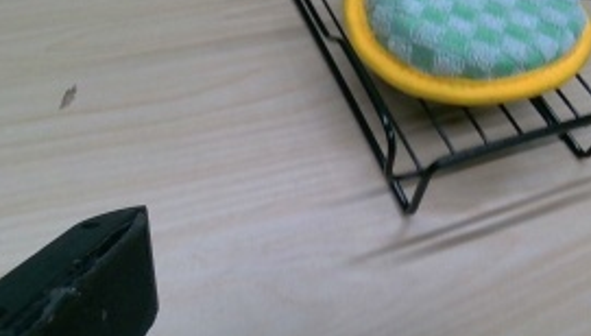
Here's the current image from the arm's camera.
Point (123, 51) is at a depth of 281 mm.
The distance from the camera to point (7, 73) is 270 mm.
The distance separating point (123, 51) and point (190, 103) is roughly 56 mm.
Point (88, 134) lies at roughly 248 mm from the camera.
Along the camera's viewing axis, point (190, 103) is 260 mm out.
